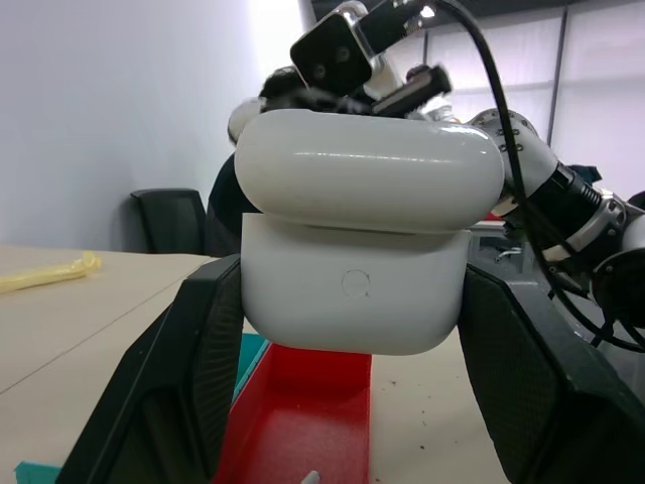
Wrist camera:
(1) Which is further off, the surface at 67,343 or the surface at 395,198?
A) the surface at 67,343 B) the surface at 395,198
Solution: A
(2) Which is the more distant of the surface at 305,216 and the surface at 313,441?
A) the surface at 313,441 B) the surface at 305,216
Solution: A
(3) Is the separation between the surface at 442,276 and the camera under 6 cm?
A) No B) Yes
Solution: A
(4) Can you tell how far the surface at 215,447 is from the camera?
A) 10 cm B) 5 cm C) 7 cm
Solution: C
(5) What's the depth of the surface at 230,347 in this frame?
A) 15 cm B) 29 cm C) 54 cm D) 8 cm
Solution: D
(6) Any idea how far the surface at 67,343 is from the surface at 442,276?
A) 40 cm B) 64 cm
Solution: A
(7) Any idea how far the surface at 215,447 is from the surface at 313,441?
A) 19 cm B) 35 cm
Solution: A
